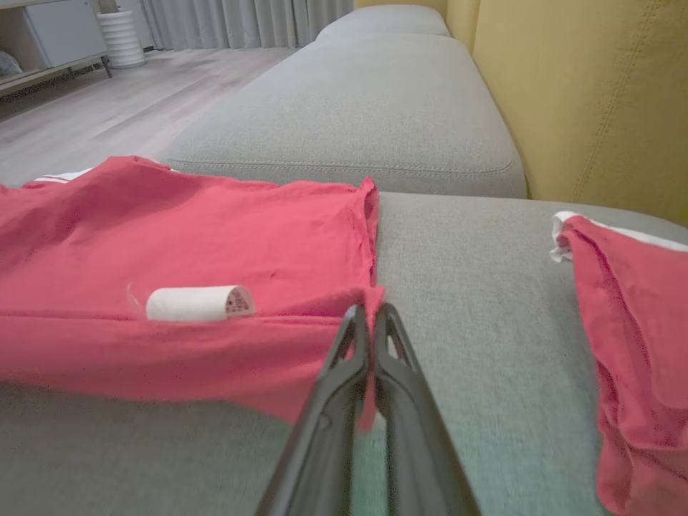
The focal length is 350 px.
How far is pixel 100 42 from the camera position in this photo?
2542 mm

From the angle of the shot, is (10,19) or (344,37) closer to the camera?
(344,37)

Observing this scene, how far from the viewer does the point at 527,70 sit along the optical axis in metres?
0.57

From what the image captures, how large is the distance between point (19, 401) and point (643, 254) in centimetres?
31.2

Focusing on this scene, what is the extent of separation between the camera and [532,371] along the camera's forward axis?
0.548 ft

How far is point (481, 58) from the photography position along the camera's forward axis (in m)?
1.01

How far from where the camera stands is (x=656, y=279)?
0.486 ft

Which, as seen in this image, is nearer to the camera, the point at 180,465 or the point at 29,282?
the point at 180,465

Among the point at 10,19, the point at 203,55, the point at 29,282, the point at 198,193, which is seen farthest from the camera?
the point at 203,55

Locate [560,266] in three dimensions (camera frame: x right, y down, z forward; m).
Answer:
(0.149, 0.006, 0.233)

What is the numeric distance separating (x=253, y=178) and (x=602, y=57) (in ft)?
1.42

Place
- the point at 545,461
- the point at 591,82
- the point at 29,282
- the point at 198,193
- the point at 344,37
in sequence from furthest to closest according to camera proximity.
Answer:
the point at 344,37 > the point at 591,82 > the point at 198,193 > the point at 29,282 > the point at 545,461

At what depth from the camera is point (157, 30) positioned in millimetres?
3403

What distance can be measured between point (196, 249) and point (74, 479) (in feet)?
0.48

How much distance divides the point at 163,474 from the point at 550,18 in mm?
673

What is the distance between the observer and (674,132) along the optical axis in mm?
340

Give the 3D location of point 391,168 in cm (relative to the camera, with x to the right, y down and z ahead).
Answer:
(6.3, -11.8, 47.2)

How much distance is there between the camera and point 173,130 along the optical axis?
166.9 cm

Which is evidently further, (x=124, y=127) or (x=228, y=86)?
(x=228, y=86)

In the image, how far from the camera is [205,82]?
2.38m

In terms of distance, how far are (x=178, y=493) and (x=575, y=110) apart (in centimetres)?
50.8

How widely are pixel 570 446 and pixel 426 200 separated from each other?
0.24 m

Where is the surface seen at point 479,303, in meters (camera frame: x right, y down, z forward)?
(0.081, 0.027, 0.205)
